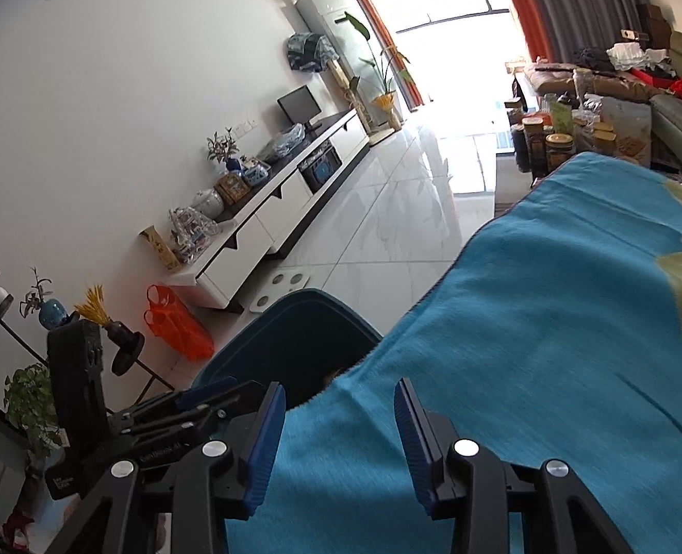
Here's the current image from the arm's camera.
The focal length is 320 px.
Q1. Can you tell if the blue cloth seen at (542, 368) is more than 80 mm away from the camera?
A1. Yes

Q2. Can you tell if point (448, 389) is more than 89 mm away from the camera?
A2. Yes

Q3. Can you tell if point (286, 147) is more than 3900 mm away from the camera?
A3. No

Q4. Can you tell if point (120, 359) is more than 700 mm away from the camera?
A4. Yes

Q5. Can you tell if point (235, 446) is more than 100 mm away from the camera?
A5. No

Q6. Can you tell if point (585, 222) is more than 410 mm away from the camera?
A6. No

